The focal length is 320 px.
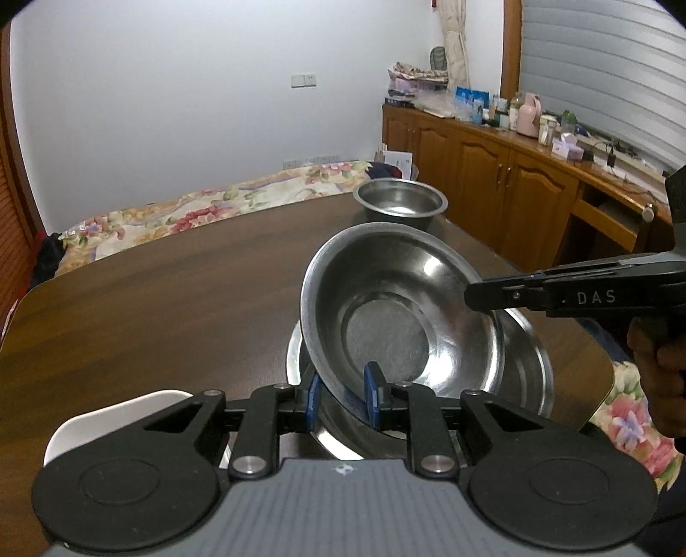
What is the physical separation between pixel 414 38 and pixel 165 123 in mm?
1791

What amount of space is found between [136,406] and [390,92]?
7.643 feet

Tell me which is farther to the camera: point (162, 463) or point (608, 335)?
point (608, 335)

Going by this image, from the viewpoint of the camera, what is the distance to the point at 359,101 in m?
1.897

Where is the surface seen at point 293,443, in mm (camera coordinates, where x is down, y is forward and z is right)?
(94, 188, -35)

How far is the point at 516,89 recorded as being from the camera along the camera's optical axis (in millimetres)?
1382

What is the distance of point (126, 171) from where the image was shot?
150.1 centimetres

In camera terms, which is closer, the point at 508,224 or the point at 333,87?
the point at 508,224

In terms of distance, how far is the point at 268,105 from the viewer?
1.685 m

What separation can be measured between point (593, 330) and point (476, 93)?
1.575m

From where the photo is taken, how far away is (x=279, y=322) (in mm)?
280

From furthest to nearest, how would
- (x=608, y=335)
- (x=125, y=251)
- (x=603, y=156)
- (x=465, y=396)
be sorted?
(x=603, y=156)
(x=608, y=335)
(x=125, y=251)
(x=465, y=396)

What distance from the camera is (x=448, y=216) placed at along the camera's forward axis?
1.746 meters

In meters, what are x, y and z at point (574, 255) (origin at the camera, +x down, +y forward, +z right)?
(-0.191, 1.198, 1.049)

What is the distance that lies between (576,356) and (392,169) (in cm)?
128.3

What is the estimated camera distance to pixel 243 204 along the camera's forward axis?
1.117m

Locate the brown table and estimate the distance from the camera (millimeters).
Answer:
(172, 290), 313 millimeters

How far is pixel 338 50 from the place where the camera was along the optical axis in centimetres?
160.8

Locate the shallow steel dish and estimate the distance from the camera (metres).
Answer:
(399, 308), 0.210 metres
